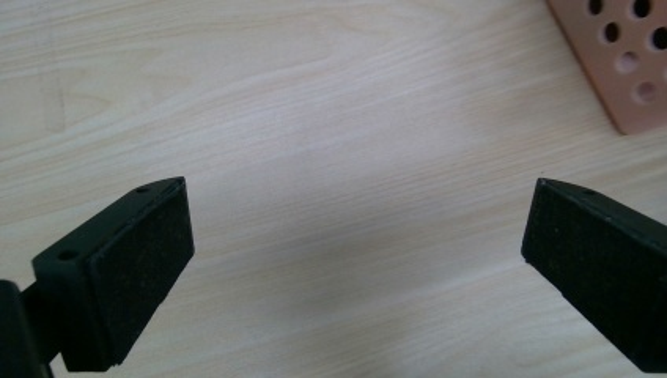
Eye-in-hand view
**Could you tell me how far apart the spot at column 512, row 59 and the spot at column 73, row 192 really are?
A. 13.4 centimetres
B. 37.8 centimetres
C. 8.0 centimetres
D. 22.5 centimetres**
D. 22.5 centimetres

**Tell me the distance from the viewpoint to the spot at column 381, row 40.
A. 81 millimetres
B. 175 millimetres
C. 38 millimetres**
B. 175 millimetres

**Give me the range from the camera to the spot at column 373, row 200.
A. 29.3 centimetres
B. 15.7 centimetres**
B. 15.7 centimetres

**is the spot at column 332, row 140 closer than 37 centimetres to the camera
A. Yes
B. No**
A. Yes

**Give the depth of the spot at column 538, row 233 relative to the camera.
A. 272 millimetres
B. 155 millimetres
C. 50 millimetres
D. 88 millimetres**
D. 88 millimetres

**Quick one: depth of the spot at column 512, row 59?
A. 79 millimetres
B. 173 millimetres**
B. 173 millimetres

